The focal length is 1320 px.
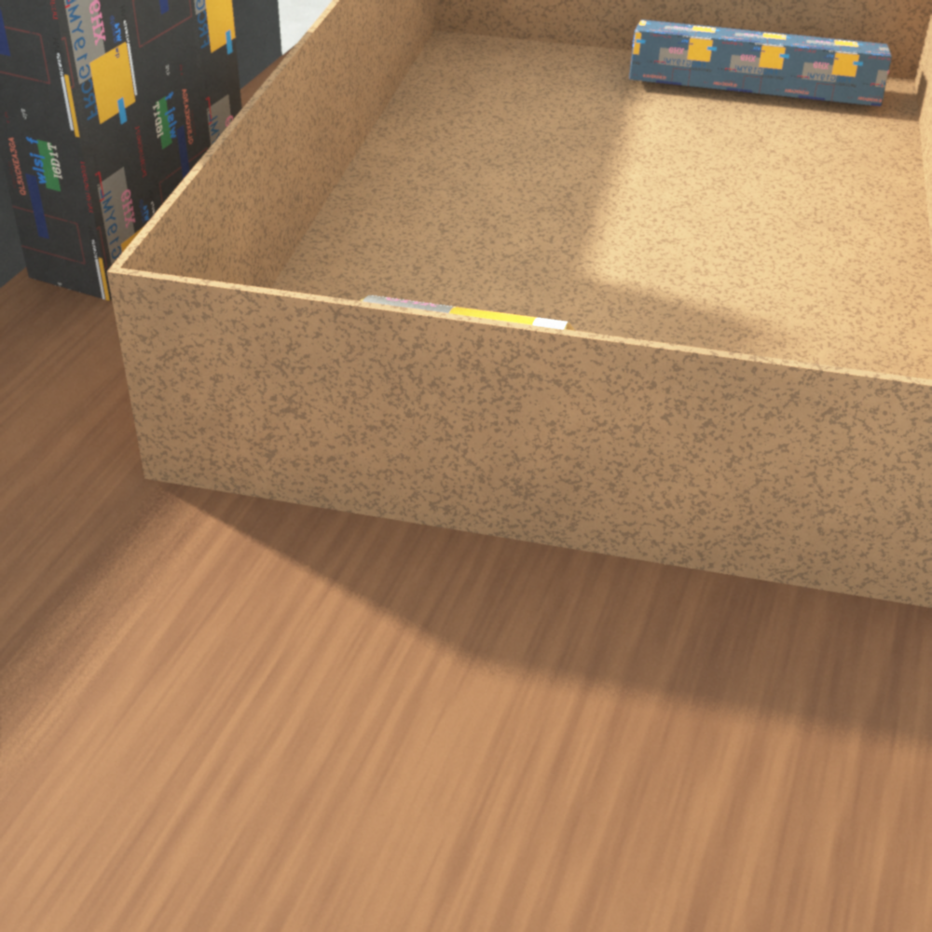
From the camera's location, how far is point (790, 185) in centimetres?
90.2

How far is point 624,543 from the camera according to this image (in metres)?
0.61

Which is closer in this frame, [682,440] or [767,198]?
[682,440]

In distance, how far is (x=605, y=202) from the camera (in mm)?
879

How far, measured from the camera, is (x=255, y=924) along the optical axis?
47.1 cm

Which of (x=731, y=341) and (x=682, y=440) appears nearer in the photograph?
(x=682, y=440)

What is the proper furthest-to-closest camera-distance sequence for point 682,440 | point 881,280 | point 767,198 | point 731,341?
point 767,198 → point 881,280 → point 731,341 → point 682,440

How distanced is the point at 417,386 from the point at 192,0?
1.096 feet

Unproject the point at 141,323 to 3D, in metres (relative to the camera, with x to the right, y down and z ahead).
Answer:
(-0.147, -0.064, 0.596)

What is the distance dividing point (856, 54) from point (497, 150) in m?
0.28

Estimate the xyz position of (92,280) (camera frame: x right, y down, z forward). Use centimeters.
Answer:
(-22.0, -10.9, 77.7)

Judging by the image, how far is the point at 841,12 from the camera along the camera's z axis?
1.02 meters

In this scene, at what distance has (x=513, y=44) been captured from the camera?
3.557 feet

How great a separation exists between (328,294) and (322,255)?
45 mm

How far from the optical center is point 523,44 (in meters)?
1.08

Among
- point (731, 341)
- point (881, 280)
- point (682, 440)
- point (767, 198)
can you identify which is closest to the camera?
point (682, 440)

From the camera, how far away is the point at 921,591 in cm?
59.4

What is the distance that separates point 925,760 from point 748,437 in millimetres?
150

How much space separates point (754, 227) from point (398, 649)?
1.402 feet

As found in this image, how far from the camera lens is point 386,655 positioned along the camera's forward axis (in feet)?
1.87

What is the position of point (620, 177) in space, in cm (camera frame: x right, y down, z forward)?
(10.6, -19.9, 90.7)

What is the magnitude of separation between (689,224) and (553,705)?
0.42m
